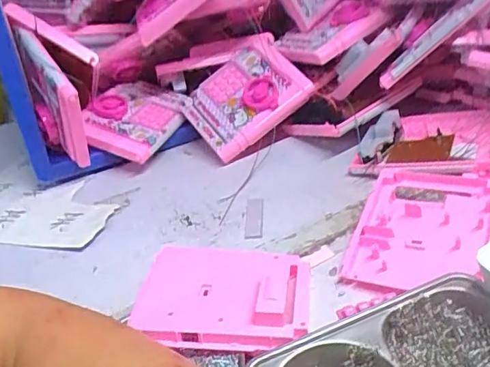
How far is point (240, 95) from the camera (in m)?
0.70
